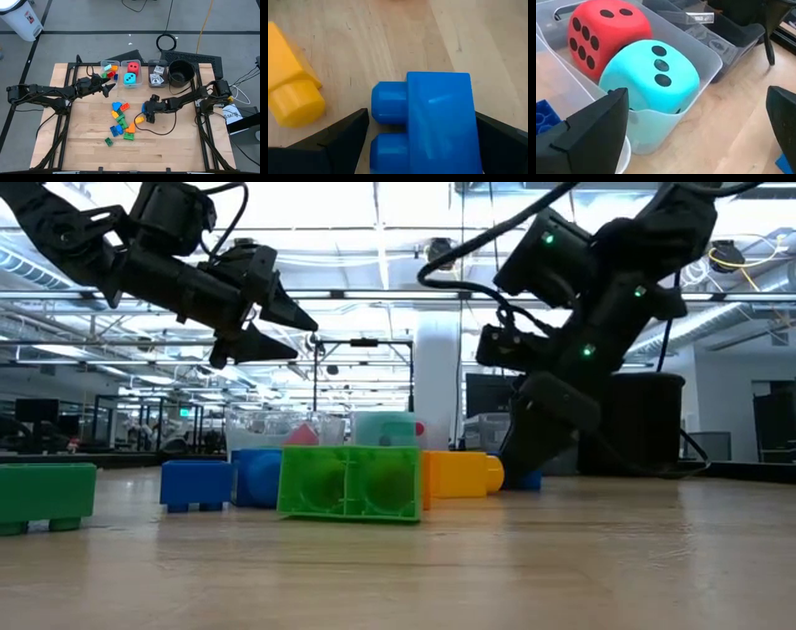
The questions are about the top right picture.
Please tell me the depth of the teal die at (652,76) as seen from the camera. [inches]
roughly 9.3 in
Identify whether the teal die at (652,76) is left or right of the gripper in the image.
left
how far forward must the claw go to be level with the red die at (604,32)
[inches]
roughly 6.6 in
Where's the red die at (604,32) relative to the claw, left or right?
left
